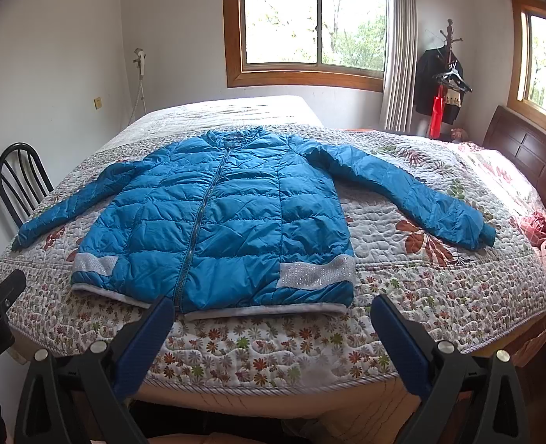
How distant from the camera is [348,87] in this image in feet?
6.198

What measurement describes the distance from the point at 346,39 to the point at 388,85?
58.4 centimetres

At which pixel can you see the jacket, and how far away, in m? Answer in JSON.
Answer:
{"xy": [225, 225], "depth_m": 0.341}

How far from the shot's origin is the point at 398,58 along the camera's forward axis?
5.055 feet

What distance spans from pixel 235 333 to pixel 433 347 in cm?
21.4

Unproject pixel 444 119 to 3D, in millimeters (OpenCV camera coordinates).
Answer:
(1734, -1060, 1793)

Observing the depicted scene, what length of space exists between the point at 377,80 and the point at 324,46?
23.49 inches

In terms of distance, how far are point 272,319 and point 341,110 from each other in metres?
2.211

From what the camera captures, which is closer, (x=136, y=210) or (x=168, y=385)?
(x=168, y=385)

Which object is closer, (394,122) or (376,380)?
(376,380)

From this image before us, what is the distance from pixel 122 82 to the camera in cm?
158.5

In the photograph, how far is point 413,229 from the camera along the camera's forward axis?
374 mm

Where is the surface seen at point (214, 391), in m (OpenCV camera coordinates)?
(-0.060, 0.172, 0.193)

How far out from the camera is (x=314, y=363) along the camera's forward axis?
0.212m

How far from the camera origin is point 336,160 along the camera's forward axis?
461 mm

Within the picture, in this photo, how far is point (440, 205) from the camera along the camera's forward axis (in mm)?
436

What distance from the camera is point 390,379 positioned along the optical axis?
196 millimetres
